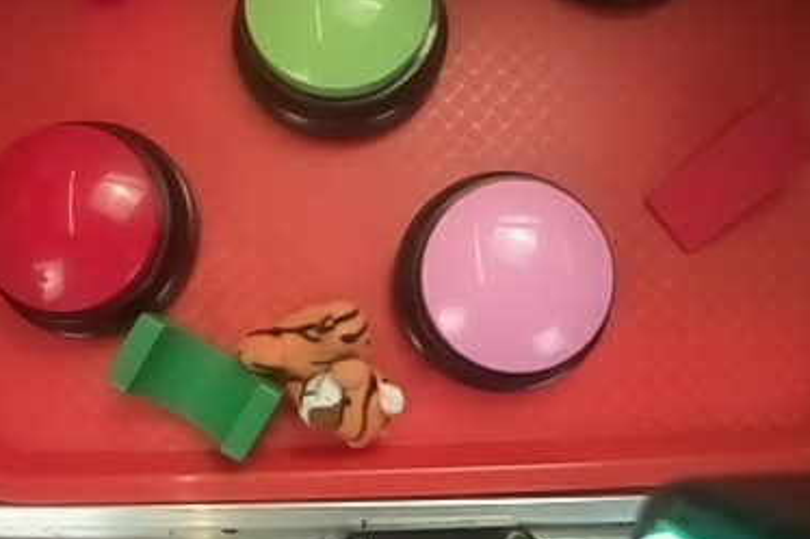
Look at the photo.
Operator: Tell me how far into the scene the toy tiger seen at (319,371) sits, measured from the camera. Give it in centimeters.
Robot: Roughly 26.7 centimeters from the viewpoint.
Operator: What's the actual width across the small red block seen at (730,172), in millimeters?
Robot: Somewhere near 33 millimeters.
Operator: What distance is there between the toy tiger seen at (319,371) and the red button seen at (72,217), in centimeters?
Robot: Around 10.3 centimeters.
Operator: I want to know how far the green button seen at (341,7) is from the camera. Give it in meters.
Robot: Roughly 0.265 meters.
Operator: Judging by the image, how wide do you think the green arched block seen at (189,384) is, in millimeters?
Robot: Looks like 30 millimeters.
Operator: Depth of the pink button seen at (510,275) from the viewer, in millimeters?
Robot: 263 millimeters or so.
